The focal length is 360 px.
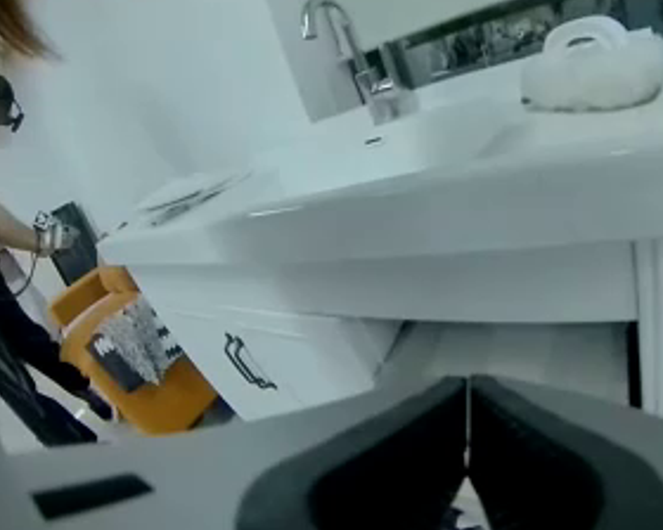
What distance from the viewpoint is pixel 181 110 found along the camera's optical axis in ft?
4.076

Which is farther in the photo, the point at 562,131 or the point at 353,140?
the point at 353,140

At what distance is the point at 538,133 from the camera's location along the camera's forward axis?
0.261 m

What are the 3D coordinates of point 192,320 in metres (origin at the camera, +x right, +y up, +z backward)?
(-0.261, -0.106, -0.711)

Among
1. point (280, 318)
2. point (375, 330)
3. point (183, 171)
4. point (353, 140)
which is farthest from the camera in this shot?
point (183, 171)

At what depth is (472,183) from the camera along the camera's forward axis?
15.9cm

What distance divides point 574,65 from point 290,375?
1.854 feet

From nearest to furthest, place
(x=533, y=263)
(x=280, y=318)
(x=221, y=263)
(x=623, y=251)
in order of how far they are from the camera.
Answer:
(x=623, y=251) < (x=533, y=263) < (x=221, y=263) < (x=280, y=318)

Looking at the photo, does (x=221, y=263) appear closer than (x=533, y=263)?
No

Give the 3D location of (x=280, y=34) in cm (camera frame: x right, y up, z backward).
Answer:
(-15.9, 54.5, -79.5)

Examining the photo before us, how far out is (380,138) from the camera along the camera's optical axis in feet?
2.080

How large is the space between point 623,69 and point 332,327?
0.391 metres

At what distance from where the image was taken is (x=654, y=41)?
0.187 metres

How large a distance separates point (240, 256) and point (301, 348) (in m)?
0.188

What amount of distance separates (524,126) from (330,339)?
0.319 m

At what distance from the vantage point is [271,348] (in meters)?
0.553

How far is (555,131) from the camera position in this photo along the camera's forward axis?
9.74 inches

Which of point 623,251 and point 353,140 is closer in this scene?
point 623,251

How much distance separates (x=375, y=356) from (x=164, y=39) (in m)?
1.242

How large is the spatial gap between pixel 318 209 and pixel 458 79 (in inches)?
20.09

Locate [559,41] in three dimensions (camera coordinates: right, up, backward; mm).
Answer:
(228, 238, -273)

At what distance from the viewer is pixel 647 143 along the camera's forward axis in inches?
3.85

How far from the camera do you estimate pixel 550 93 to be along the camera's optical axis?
28.5 cm
